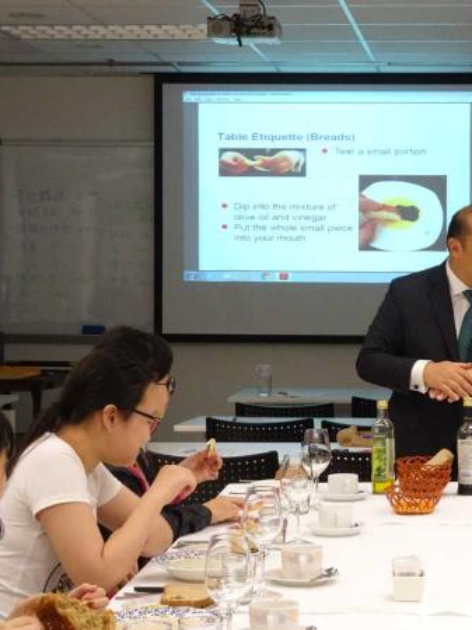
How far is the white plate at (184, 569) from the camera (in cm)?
276.6
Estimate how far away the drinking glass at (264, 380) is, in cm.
812.5
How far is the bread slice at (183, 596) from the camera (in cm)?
254.9
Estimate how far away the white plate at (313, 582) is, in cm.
266.8
